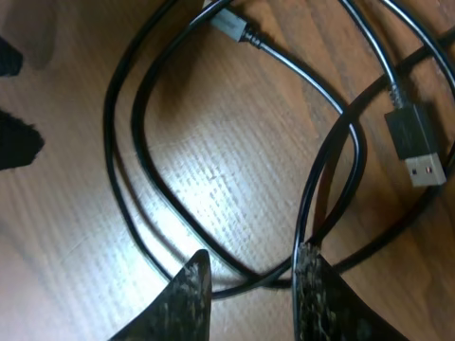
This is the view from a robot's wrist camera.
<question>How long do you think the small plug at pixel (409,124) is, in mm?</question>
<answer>33 millimetres</answer>
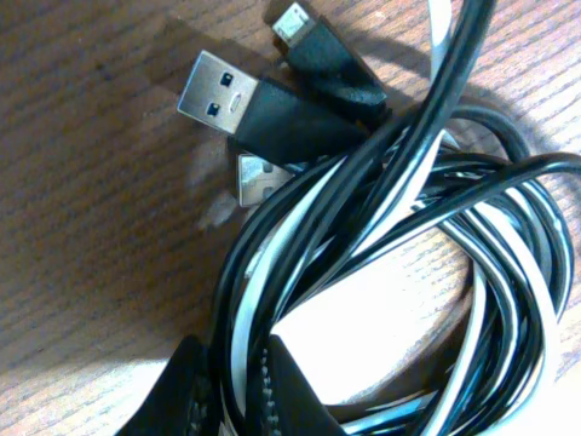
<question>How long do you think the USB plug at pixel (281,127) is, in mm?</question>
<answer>35 millimetres</answer>
